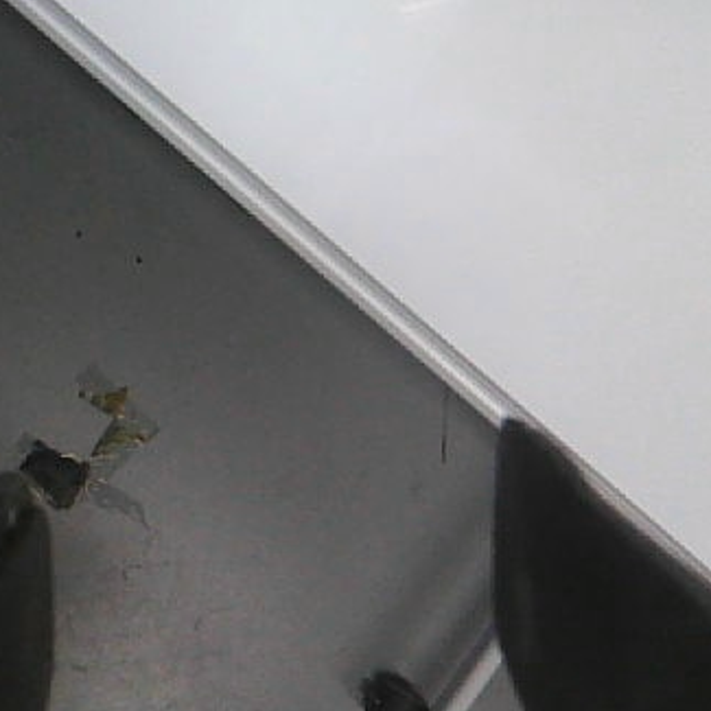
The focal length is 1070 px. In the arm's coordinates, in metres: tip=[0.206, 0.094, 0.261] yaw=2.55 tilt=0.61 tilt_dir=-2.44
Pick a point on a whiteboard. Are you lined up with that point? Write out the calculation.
Whiteboard: at (550, 14)
Spot straight below the gripper: (91, 512)
Gap right in the picture ≈ 0.128 m
Gap up in the picture ≈ 0.157 m
Picture right, in the arm's axes = (cos(yaw), sin(yaw)) = (cos(2.55), sin(2.55)) = (-0.830, 0.558)
Picture up, in the arm's axes = (-sin(yaw), cos(yaw)) = (-0.558, -0.830)
Move = gap right · picture right + gap up · picture up = 0.128 · (-0.830, 0.558) + 0.157 · (-0.558, -0.830) = (-0.194, -0.059) m
Goal = tip + move = (0.206, 0.094) + (-0.194, -0.059) = (0.012, 0.035) m
Distance to move = √((-0.194)² + (-0.059)²) = 0.203 m
Lined up (within 0.02 m)? 0.203 ≥ 0.02, so no
